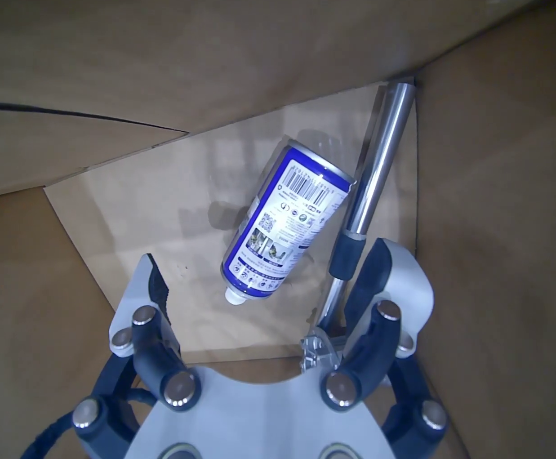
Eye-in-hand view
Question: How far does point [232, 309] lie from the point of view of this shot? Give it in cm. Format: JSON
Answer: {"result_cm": 20.7}

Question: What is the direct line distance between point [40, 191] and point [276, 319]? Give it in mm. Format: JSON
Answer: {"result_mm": 237}

